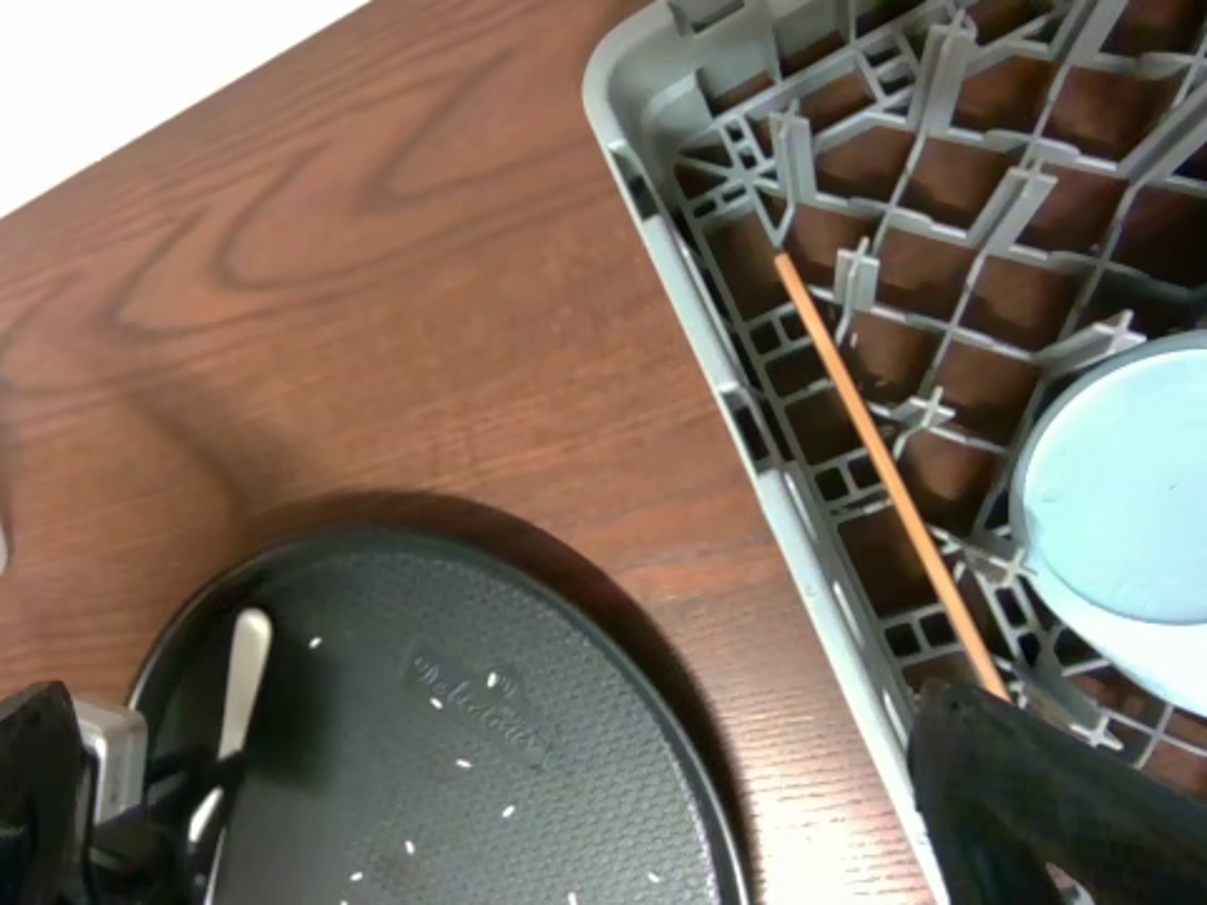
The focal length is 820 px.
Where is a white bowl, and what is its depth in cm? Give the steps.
Pixel: (1160, 481)
Edge pixels: (1159, 340), (1159, 695)
Apparent span = 695 - 340 = 355 px
Physical span: about 10.3 cm
Depth = focal length * physical span / apparent span = 820 * 10.3 / 355 = 23.8 cm
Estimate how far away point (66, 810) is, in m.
0.090
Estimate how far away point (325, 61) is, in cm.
45.3
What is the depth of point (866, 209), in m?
0.332
